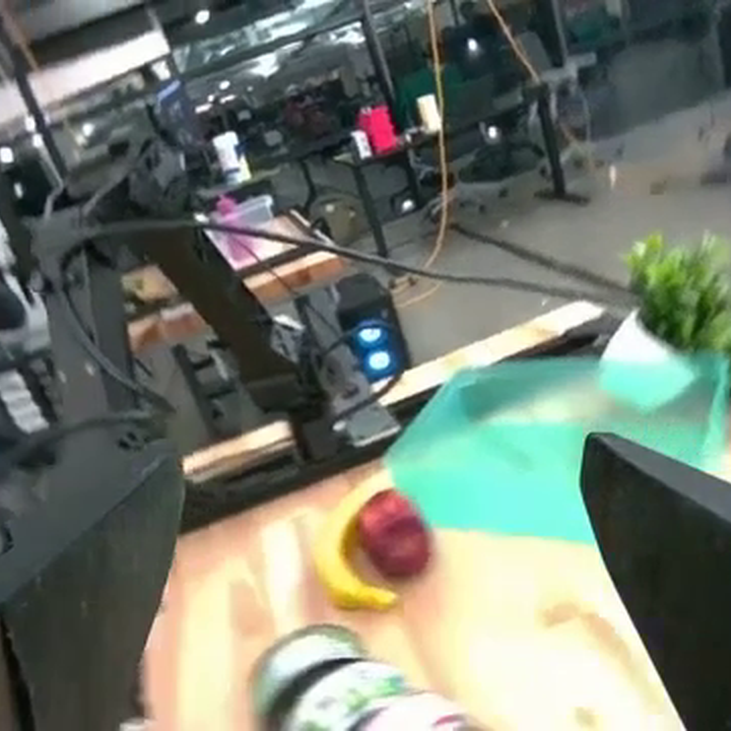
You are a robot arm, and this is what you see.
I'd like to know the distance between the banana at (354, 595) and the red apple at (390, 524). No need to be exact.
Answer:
6cm
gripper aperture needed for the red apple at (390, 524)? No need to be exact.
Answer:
5cm
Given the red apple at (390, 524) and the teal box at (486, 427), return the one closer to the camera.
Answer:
the red apple
